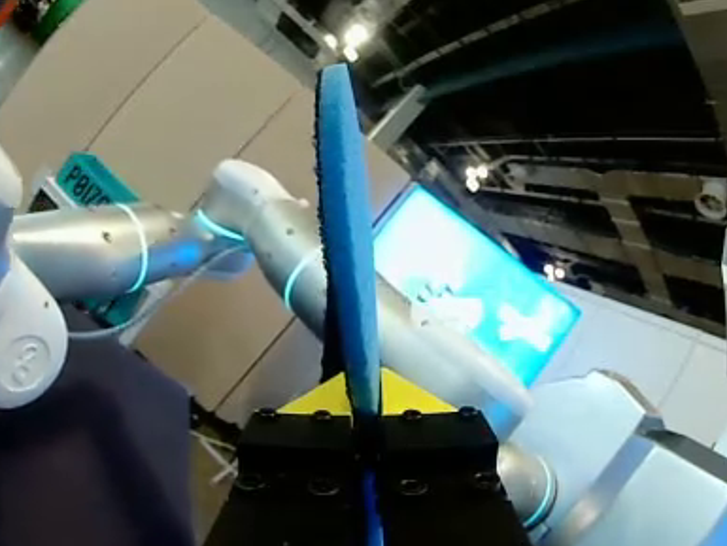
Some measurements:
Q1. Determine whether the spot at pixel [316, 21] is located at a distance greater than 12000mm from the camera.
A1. No

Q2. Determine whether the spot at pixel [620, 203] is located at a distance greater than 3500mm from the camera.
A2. Yes

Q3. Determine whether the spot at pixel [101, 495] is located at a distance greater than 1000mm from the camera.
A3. No

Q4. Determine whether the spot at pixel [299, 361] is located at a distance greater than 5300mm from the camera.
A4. No

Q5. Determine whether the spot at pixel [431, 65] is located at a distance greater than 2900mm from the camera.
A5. Yes

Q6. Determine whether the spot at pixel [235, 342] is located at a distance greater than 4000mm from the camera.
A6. No

